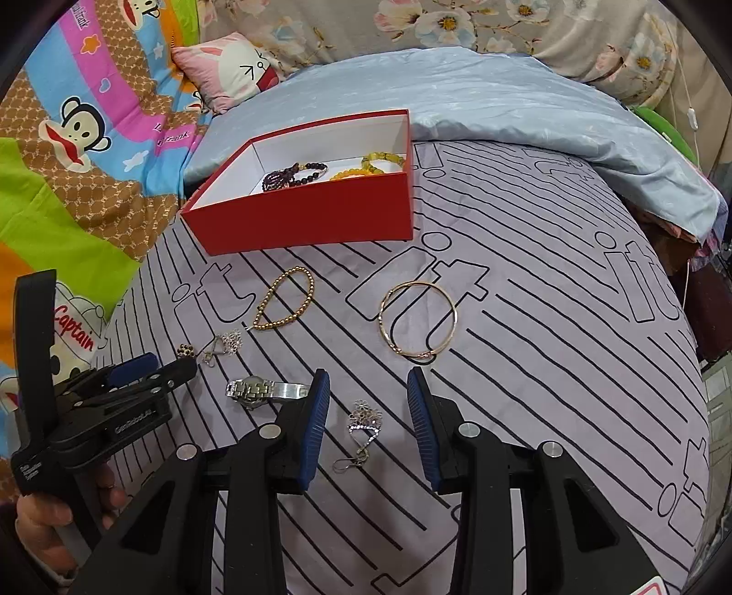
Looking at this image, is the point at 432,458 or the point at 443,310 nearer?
the point at 432,458

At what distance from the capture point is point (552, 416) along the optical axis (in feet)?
0.45

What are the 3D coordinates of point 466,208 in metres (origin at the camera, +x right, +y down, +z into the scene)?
(0.095, -0.096, 0.249)

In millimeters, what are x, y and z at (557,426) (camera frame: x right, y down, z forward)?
(114, 72, 132)

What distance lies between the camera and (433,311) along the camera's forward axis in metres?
0.20

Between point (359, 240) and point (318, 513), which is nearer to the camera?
point (318, 513)

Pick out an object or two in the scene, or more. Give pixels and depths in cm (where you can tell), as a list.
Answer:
- silver watch (263, 389): 16.9 cm
- thin gold bangle (417, 317)
- pale blue quilt (481, 101): 36.2 cm
- pink pillow (229, 69)
- red box (320, 215): 22.5 cm
- gold bead bracelet (286, 300)

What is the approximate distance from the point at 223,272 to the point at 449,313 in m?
0.22

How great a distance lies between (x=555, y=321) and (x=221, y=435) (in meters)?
0.25

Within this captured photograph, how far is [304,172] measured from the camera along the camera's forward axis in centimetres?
34.8

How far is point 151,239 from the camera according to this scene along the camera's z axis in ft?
1.31

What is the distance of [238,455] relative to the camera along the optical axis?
0.212ft

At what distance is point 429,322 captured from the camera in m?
0.19

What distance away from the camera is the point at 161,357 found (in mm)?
216

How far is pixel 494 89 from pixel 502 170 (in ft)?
1.11

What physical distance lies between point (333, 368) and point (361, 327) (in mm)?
35

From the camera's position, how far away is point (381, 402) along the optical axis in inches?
6.58

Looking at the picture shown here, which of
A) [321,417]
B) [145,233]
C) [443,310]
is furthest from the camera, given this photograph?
[145,233]
